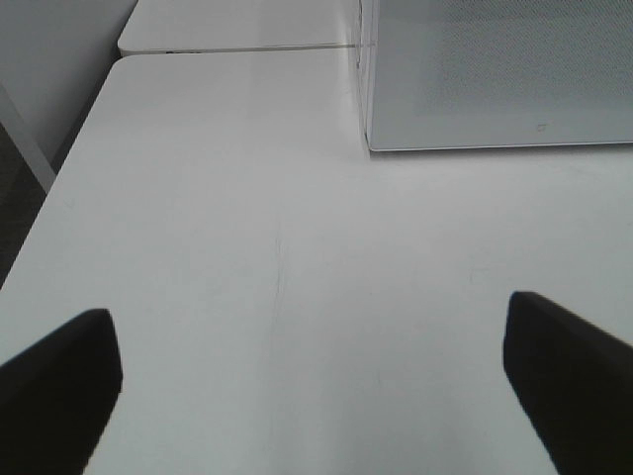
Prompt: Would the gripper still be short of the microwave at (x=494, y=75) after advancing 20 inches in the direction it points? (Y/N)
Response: N

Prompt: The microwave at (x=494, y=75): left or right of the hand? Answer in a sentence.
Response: The microwave at (x=494, y=75) is positioned to the gripper's right.

